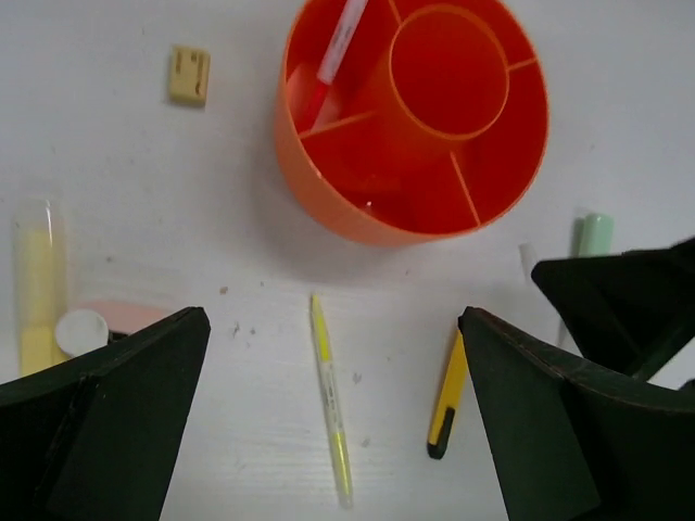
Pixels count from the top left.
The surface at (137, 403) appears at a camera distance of 102 millimetres.
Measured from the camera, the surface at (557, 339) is 343 millimetres away.
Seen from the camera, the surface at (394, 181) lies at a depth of 267 millimetres.
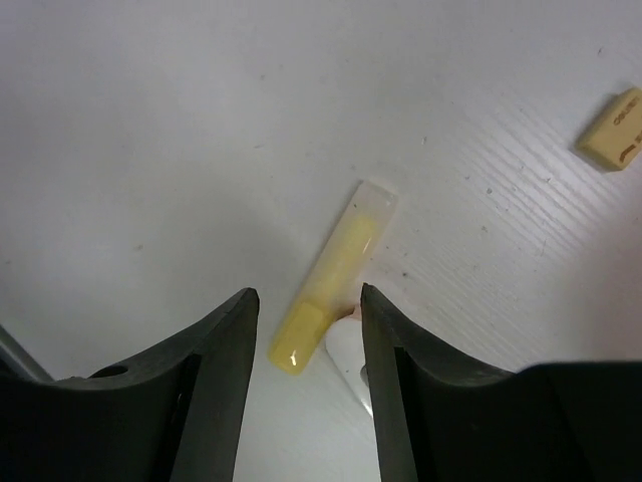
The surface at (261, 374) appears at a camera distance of 241 millimetres.
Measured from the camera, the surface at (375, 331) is 107 millimetres away.
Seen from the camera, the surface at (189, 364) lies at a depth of 79 millimetres.
